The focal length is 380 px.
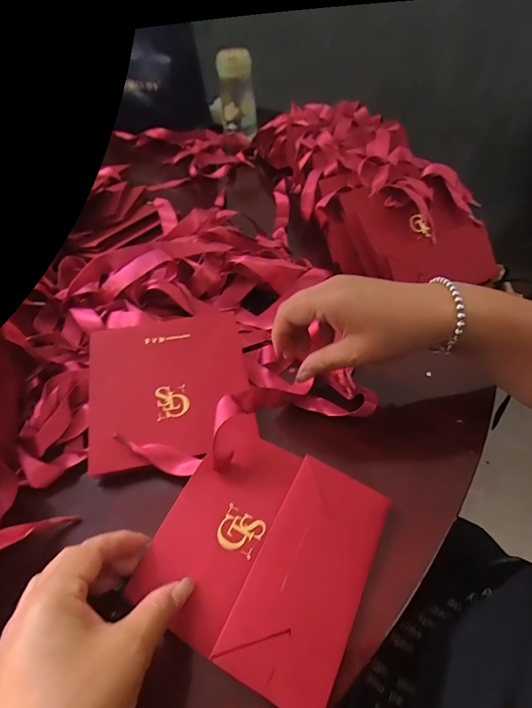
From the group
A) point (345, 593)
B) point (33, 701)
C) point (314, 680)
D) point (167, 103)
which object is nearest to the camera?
point (33, 701)

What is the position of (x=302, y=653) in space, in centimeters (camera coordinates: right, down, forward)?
(2.2, 17.7, 22.7)

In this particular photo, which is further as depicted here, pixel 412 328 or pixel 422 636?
pixel 422 636

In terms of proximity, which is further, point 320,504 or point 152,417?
point 152,417

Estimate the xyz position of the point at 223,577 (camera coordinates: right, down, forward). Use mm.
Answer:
(-28, 147, 253)

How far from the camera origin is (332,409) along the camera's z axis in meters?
0.345

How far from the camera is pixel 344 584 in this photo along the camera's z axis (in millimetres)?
249

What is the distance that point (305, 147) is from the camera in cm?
56.1

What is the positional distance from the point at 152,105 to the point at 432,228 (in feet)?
2.199

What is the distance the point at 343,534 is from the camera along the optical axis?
0.869 feet

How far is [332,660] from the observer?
0.750 feet

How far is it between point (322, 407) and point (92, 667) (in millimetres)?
236

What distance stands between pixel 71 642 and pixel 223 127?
91.2 centimetres

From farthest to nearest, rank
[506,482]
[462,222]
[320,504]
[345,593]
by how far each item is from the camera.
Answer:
[506,482] → [462,222] → [320,504] → [345,593]

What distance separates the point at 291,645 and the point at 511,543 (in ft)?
4.229

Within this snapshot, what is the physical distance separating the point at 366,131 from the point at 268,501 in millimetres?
550

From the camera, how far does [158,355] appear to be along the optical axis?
36.1 cm

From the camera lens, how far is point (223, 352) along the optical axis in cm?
37.3

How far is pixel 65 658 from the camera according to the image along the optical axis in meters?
0.174

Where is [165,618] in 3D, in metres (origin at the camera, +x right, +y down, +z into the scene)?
(-0.056, 0.148, 0.215)

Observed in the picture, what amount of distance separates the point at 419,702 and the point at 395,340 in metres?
0.280

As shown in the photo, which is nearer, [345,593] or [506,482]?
[345,593]

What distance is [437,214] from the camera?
450mm
